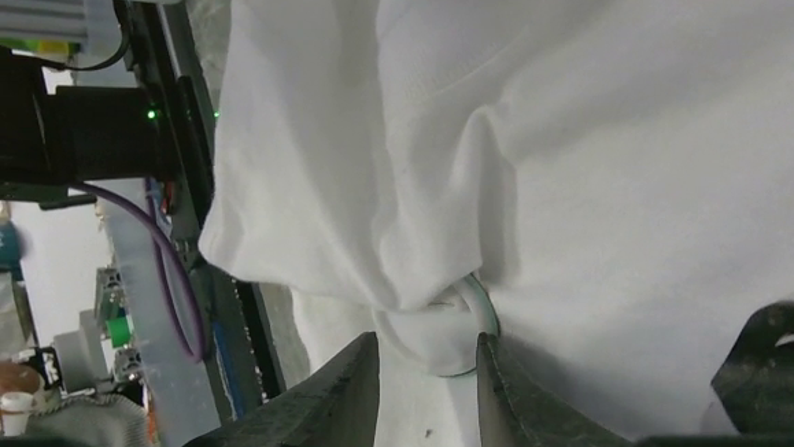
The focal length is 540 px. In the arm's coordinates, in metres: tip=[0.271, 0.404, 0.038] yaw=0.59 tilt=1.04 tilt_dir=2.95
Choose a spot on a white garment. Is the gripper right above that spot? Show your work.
White garment: at (628, 136)
Spot straight below the gripper: (446, 339)
Offset right in the image ≈ 0.050 m
Offset up in the image ≈ 0.055 m
Image right, in the arm's axes = (cos(yaw), sin(yaw)) = (cos(0.59), sin(0.59)) = (0.831, 0.556)
Image up, in the arm's axes = (-sin(yaw), cos(yaw)) = (-0.556, 0.831)
Move = offset right * image right + offset up * image up = 0.050 * (0.831, 0.556) + 0.055 * (-0.556, 0.831) = (0.011, 0.074) m
New position = tip + move = (0.271, 0.404) + (0.011, 0.074) = (0.282, 0.478) m
Length of the move = sqrt(0.011^2 + 0.074^2) = 0.075 m
Lined up (within 0.02 m)? 0.075 >= 0.02, so no
